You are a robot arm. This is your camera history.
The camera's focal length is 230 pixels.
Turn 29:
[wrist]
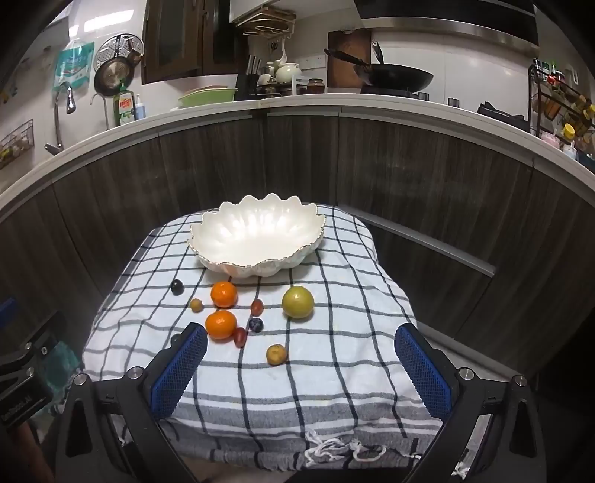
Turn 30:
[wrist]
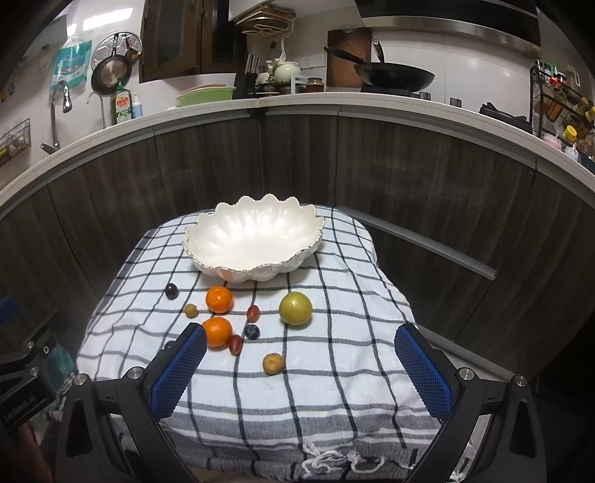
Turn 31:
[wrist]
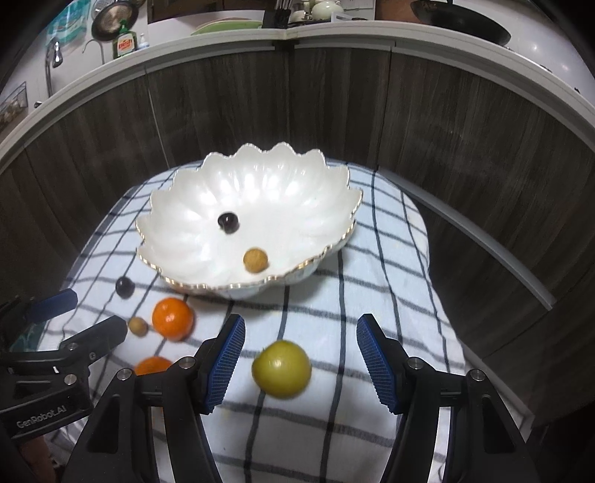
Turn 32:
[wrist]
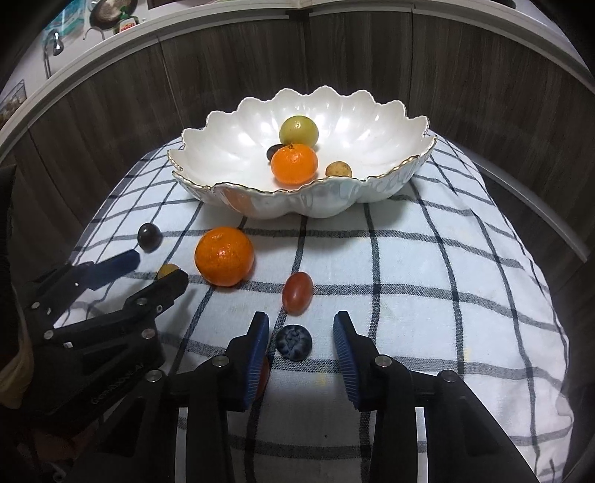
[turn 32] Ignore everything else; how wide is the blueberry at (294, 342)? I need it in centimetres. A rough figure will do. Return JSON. {"result_cm": 2}
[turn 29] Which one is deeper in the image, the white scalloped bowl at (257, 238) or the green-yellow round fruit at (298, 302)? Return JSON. {"result": "white scalloped bowl"}
